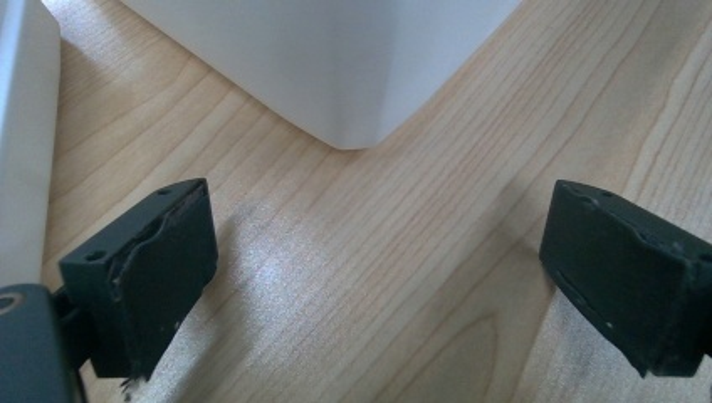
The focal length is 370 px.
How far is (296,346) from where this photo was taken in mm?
91

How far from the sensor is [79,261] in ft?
0.17

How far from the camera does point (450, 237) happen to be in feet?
0.34

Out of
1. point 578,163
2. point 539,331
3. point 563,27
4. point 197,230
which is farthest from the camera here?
point 563,27

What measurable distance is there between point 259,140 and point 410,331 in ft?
0.24

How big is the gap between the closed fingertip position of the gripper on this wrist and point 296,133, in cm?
4.1

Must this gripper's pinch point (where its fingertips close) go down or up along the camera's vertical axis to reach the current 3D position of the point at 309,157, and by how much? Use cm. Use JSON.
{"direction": "up", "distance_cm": 2.1}

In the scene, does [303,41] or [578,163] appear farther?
[578,163]

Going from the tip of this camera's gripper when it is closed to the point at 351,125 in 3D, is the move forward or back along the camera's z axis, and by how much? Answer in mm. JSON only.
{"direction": "back", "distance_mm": 20}

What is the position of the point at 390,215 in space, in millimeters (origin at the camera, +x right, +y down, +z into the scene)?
(10, 4, 105)

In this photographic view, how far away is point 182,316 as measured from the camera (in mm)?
67

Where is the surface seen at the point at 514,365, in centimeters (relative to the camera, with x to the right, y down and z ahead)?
(3.9, 4.1, 9.0)

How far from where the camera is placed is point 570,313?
95 mm

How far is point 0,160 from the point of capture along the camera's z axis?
0.09 meters

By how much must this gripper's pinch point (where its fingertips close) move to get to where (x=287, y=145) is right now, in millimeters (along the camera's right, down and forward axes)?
(-31, -25, 1)

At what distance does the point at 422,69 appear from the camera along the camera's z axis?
3.71 inches

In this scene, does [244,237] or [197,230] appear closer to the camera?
[197,230]

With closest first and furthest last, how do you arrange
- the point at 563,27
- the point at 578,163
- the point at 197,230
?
the point at 197,230 < the point at 578,163 < the point at 563,27

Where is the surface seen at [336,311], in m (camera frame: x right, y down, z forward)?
(-0.005, 0.028, 0.095)

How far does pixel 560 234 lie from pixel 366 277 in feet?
0.16

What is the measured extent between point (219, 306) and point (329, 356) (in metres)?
0.03

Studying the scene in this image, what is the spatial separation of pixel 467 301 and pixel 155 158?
100 millimetres

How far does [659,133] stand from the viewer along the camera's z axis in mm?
119

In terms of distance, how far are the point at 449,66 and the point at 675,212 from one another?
0.08 m

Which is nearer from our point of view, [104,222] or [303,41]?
[303,41]

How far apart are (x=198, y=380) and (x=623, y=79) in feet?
0.54

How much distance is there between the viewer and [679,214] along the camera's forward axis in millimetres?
107
